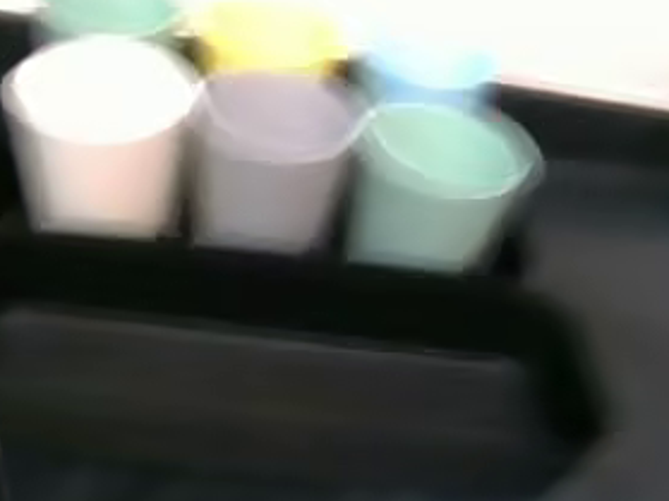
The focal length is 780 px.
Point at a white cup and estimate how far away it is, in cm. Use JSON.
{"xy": [99, 94], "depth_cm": 36.5}
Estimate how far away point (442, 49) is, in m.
0.44
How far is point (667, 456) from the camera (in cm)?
35.4
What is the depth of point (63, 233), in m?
0.33
